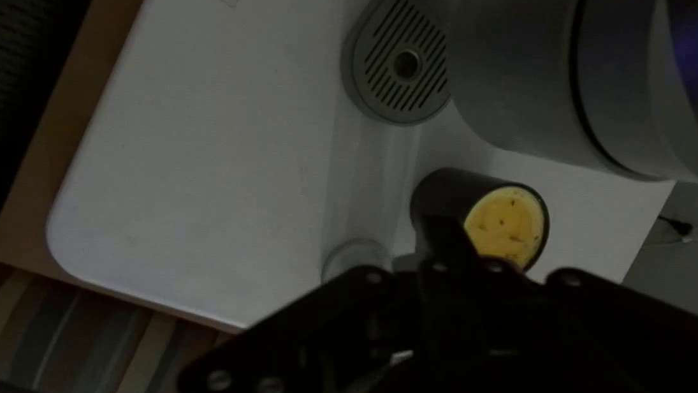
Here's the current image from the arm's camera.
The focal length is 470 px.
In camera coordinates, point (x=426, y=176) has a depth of 47.7 centimeters.
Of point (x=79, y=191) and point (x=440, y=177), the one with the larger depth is point (x=440, y=177).
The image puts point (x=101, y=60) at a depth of 39.4 centimeters.
